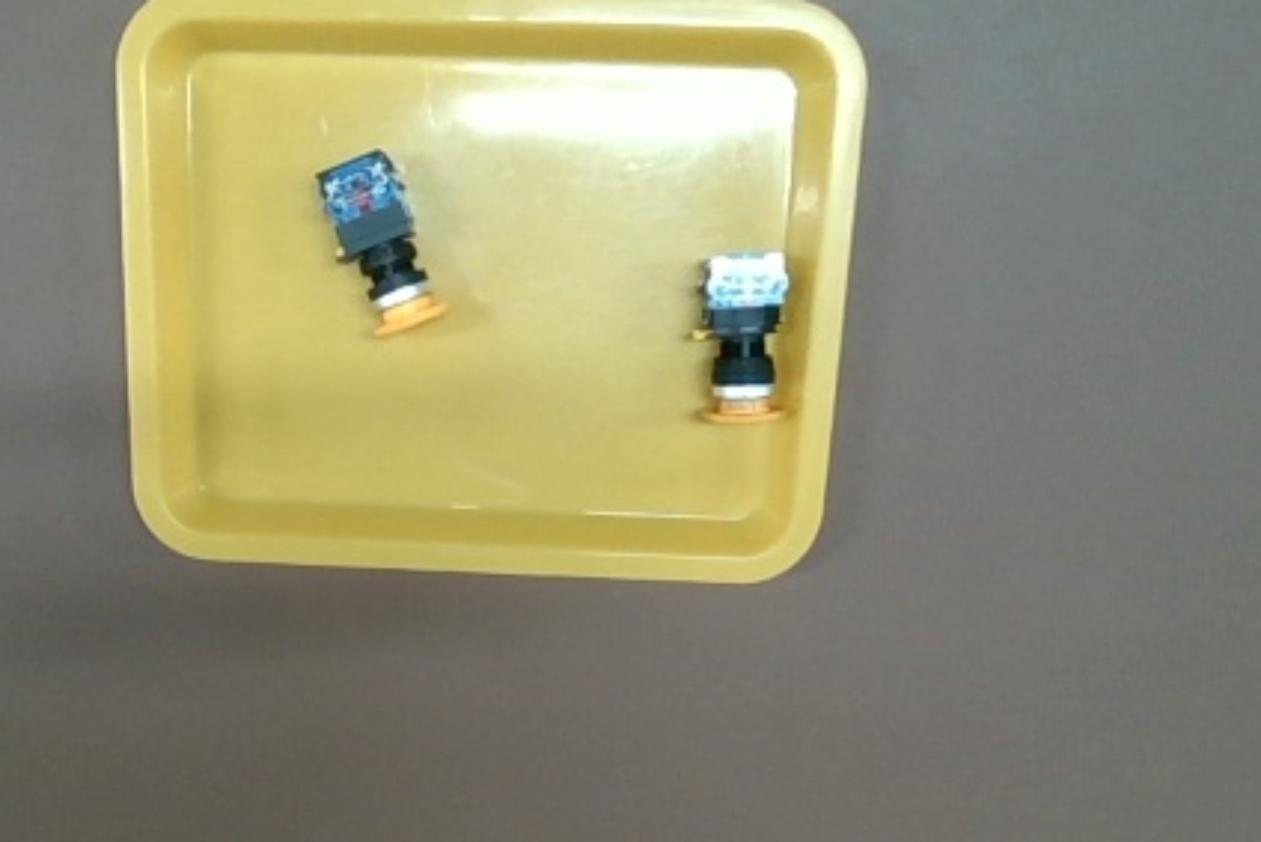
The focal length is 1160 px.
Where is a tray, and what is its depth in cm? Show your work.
Position in the image: (260, 441)
Endpoints: (123, 273), (845, 294)
Apparent size = √((845 - 123)² + (294 - 273)²) = 722 px
True size ≈ 33.4 cm
Distance from the camera = focal length · true size / apparent size = 1160 · 33.4 / 722 = 53.7 cm
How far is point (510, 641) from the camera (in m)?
0.599
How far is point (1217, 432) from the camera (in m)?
0.549
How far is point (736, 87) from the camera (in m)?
0.526
